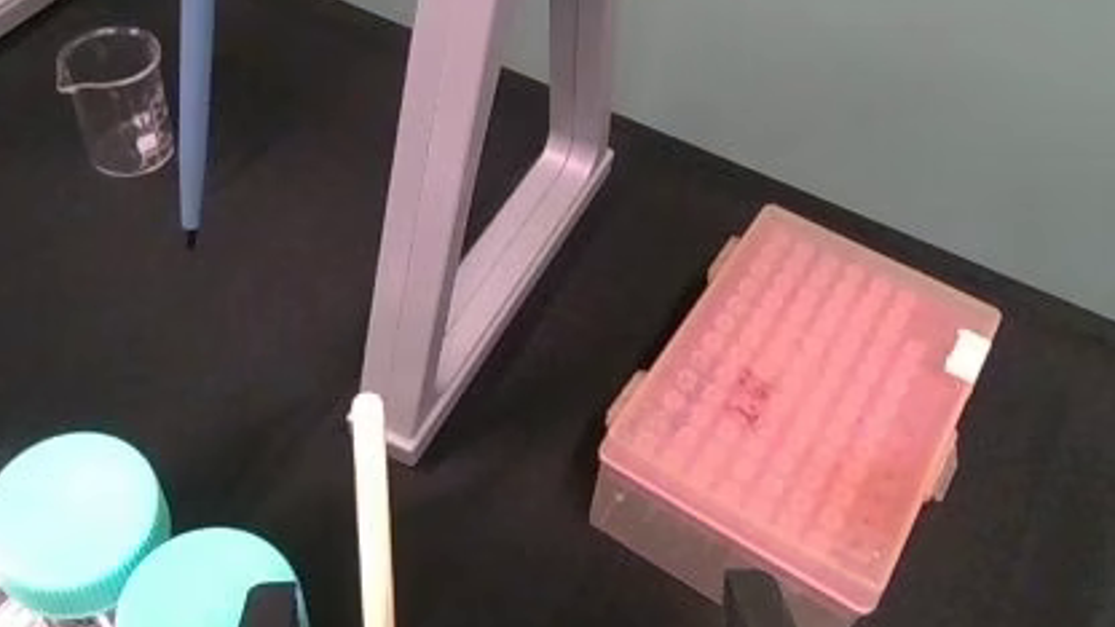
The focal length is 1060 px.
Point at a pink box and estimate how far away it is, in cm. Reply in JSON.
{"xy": [781, 443], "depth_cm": 30.3}
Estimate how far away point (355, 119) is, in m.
0.463
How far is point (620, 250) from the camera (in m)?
0.417
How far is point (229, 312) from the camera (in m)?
0.390
